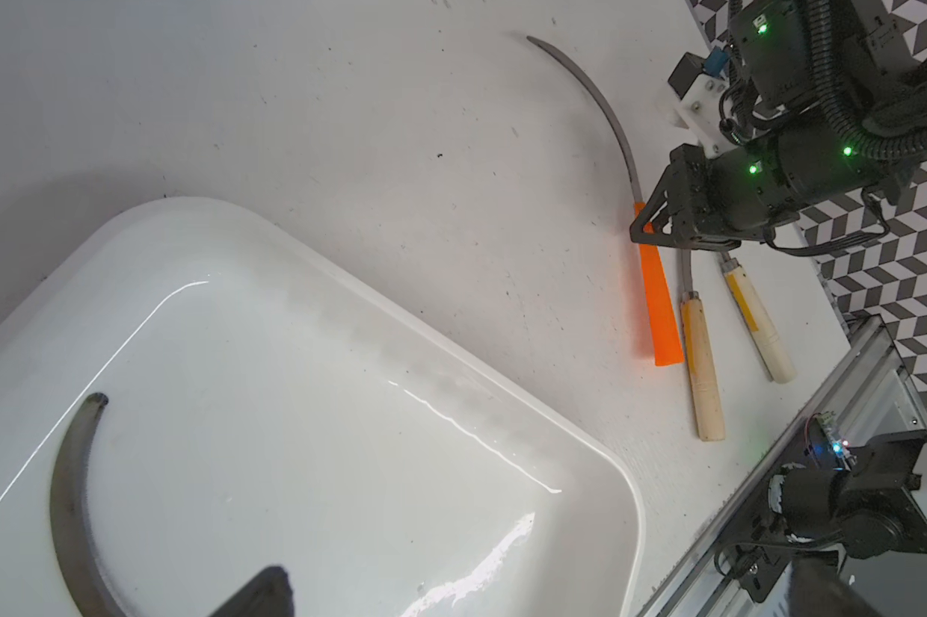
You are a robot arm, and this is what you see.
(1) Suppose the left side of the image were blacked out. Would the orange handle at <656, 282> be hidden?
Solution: no
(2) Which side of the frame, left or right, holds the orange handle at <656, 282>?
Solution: right
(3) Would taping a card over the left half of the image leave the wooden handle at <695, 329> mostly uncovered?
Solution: yes
